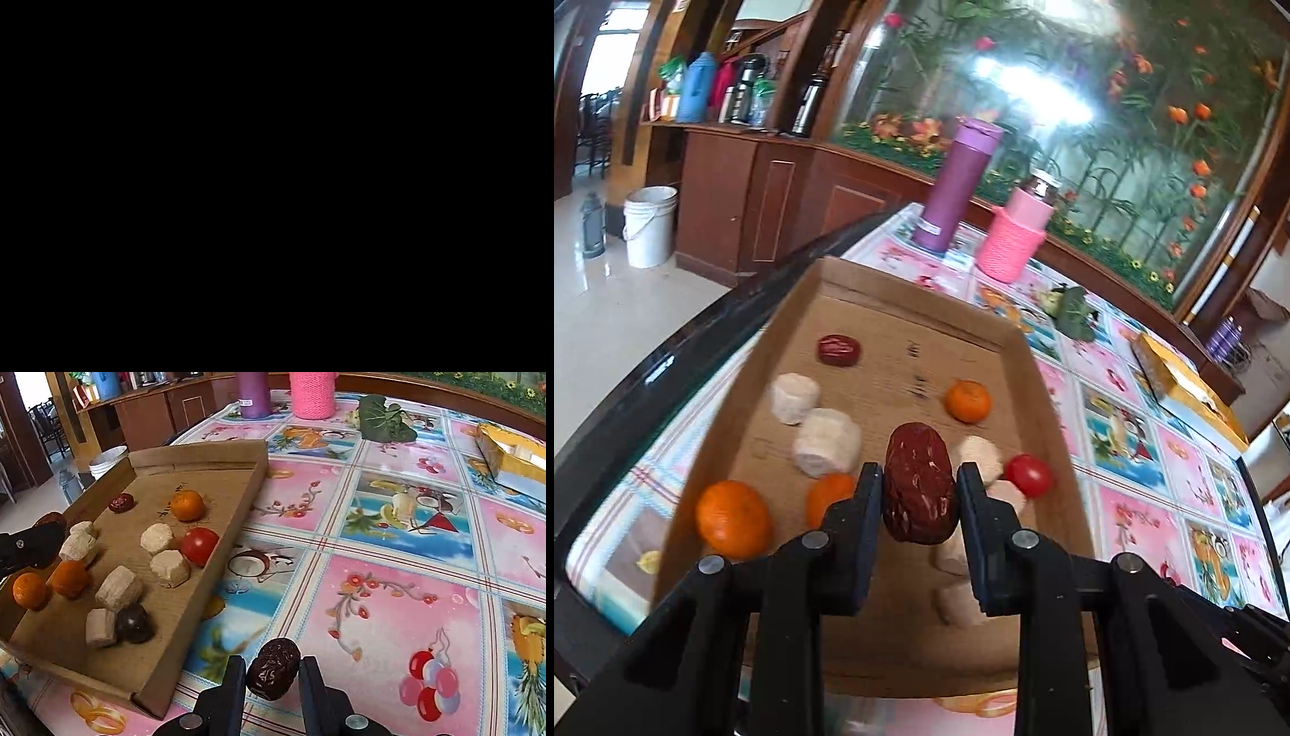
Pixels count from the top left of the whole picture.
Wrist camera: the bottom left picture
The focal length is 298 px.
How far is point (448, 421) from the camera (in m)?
0.428
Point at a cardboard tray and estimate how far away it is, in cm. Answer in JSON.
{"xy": [225, 544], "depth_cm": 21.1}
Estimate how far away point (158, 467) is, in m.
0.360
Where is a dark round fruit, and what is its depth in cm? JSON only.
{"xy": [134, 623], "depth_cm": 17.7}
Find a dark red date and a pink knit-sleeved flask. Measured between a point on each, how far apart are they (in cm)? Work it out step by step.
Dark red date: pixel (274, 676), depth ≈ 11.2 cm
Pink knit-sleeved flask: pixel (312, 374), depth ≈ 39.3 cm
Offset in the image plane ≈ 38.8 cm
Depth offset = 39.3 − 11.2 = 28.1 cm
Total distance = √(offset in the image plane² + depth offset²) = √(38.8² + 28.1²) = 47.9 cm
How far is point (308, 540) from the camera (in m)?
0.244
